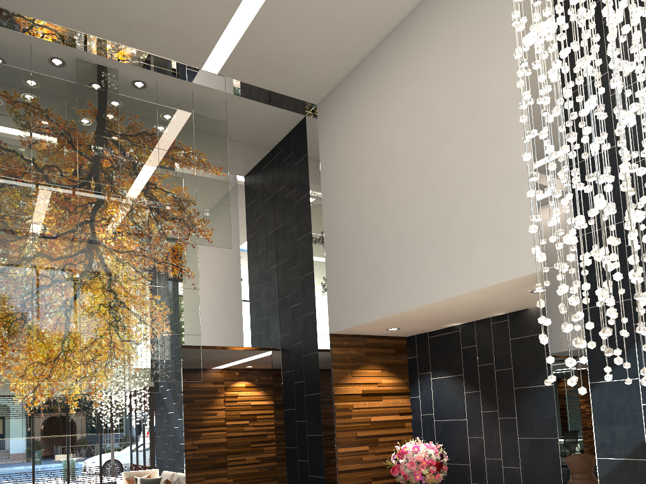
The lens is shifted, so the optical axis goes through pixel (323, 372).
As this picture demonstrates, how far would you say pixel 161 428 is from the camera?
7173mm

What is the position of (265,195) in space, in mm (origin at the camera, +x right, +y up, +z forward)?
(-888, 2732, 8364)

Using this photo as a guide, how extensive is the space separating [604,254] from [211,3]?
5.09 m

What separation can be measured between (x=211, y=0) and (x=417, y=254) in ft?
10.8

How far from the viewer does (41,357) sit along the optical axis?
224 inches

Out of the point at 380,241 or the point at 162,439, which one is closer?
the point at 380,241

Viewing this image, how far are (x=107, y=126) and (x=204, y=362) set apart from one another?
4.31 m

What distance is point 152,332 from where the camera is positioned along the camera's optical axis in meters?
6.32

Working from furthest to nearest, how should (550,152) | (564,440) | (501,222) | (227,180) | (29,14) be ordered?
1. (227,180)
2. (29,14)
3. (501,222)
4. (564,440)
5. (550,152)

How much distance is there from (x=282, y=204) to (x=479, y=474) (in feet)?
15.7

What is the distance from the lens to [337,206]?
6942 mm

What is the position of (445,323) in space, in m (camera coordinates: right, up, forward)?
(1.52, 0.61, 6.78)

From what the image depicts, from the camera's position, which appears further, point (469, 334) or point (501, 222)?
point (469, 334)

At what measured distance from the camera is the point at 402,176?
5867mm

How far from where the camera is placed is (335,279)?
696 centimetres

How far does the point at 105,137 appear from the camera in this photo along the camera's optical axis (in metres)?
6.25

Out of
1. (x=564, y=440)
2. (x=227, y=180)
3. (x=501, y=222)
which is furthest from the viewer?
(x=227, y=180)

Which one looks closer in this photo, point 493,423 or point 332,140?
point 493,423

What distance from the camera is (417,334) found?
24.8 feet

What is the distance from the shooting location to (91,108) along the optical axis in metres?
6.20

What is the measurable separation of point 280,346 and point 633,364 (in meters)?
5.28

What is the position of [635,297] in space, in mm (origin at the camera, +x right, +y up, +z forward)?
(1267, 306, 2205)

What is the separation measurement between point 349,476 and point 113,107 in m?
5.28
